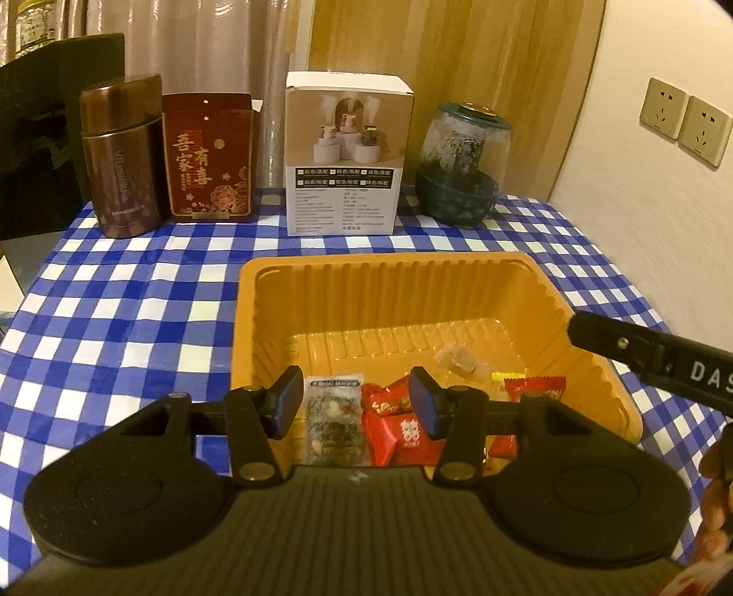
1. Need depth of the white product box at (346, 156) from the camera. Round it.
Close to 35 cm.
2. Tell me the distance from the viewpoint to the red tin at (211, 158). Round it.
35 cm from the camera.
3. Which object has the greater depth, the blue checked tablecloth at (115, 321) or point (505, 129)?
Probably point (505, 129).
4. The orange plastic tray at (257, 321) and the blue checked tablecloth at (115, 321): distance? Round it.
Close to 16 cm.
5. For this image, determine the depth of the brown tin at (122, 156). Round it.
Looks like 30 cm.
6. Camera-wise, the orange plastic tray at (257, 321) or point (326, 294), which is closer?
The orange plastic tray at (257, 321), by the look of it.
